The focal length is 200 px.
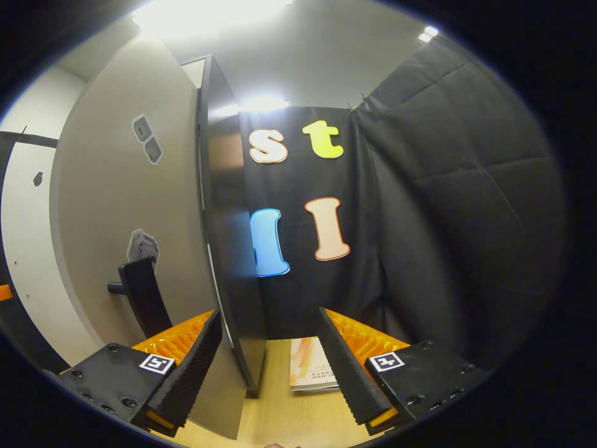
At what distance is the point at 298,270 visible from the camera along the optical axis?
836mm

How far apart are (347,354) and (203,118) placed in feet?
1.29

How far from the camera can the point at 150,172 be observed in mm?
158

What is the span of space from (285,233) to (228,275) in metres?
0.53

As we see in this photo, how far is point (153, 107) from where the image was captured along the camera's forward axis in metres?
0.15

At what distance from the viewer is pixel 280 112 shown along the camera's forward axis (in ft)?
3.05

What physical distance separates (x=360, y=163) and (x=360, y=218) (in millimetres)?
317

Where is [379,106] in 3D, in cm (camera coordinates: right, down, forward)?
(42.4, -64.1, 74.4)

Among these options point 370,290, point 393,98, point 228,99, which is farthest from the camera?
point 370,290

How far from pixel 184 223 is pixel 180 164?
0.09 meters

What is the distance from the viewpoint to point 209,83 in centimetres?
27.5

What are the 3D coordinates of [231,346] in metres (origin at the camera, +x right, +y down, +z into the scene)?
(-0.122, 0.280, 0.307)

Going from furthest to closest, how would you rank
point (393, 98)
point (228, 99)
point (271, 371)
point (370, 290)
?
point (370, 290) > point (393, 98) > point (271, 371) > point (228, 99)

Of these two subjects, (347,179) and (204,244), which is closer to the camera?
(204,244)

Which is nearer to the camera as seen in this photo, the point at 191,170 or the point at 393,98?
the point at 191,170

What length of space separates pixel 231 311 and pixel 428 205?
716 mm

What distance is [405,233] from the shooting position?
29.20 inches

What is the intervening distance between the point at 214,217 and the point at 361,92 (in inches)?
47.91

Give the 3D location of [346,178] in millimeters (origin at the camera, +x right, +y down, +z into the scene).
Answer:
(241, -255, 940)

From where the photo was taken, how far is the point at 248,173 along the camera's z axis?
83.8 cm

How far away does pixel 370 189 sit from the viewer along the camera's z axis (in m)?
0.93

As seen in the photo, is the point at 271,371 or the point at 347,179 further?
the point at 347,179

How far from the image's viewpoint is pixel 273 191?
855mm
